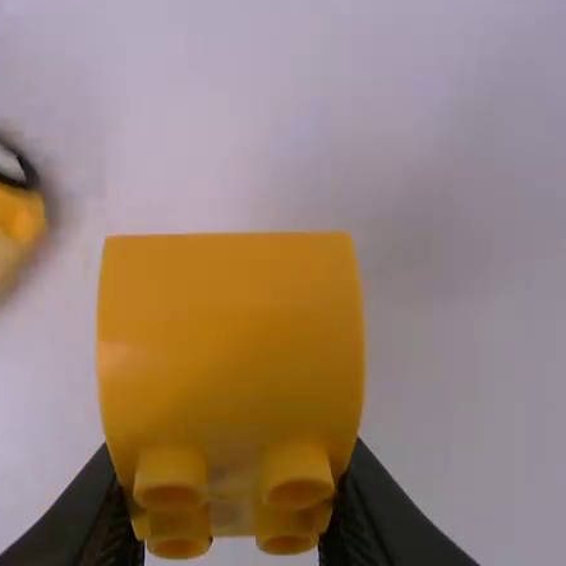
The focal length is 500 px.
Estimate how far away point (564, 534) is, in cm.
14.7
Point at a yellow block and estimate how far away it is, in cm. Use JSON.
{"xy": [233, 332], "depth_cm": 6.5}
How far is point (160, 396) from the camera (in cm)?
6.4
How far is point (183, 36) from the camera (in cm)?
14.2
